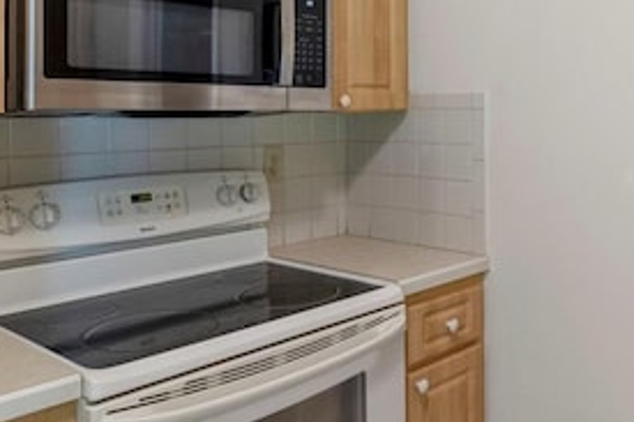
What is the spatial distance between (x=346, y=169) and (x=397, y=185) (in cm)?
24

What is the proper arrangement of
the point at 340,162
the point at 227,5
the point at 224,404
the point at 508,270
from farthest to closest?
1. the point at 340,162
2. the point at 508,270
3. the point at 227,5
4. the point at 224,404

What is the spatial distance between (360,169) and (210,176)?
0.56 m

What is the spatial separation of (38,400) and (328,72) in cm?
102

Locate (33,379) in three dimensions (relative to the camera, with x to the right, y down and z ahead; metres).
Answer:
(-0.44, 0.27, 1.35)

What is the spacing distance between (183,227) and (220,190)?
15 centimetres

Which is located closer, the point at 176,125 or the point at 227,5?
the point at 227,5

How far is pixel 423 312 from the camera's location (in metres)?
1.93

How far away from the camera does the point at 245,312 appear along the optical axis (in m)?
1.71

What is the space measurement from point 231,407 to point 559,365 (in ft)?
3.04

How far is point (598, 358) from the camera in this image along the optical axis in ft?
5.98

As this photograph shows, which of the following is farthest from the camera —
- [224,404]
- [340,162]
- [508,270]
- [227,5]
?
[340,162]

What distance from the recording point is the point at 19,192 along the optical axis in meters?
1.80

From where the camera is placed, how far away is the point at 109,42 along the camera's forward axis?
61.0 inches

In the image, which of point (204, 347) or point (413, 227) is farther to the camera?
point (413, 227)

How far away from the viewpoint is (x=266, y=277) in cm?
203

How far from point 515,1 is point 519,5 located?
0.08ft

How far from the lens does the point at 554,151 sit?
1848 millimetres

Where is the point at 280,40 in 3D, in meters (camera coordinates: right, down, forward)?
(-0.09, -0.43, 1.82)

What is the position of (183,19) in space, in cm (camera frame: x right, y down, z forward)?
(-29, -43, 165)

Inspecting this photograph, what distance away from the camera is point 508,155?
198 centimetres

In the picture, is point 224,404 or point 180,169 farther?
point 180,169

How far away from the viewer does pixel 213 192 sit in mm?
2112
